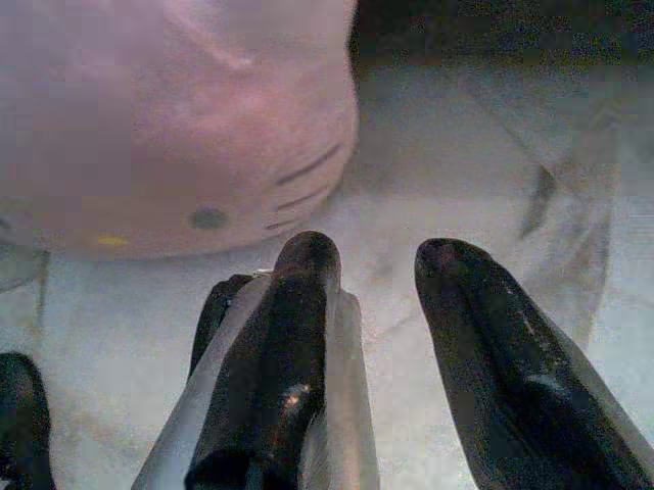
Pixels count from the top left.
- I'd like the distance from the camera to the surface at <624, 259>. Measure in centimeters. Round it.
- Roughly 53cm from the viewpoint.
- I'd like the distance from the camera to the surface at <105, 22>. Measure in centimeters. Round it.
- Roughly 21cm from the viewpoint.
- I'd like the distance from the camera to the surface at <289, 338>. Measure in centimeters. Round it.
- Roughly 6cm from the viewpoint.
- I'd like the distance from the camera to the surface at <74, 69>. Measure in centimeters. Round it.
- Roughly 22cm from the viewpoint.
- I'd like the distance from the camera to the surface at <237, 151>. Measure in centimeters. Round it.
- Roughly 28cm from the viewpoint.
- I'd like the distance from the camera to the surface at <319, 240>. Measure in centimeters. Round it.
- Roughly 9cm from the viewpoint.
